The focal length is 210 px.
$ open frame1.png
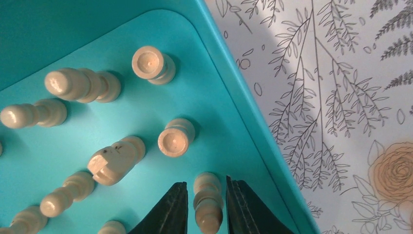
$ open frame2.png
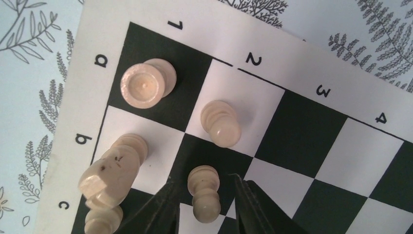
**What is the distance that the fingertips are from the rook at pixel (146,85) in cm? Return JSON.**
{"value_cm": 5.8}

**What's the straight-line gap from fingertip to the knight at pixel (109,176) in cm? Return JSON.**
{"value_cm": 4.6}

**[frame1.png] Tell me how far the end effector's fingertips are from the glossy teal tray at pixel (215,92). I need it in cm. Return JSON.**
{"value_cm": 5.4}

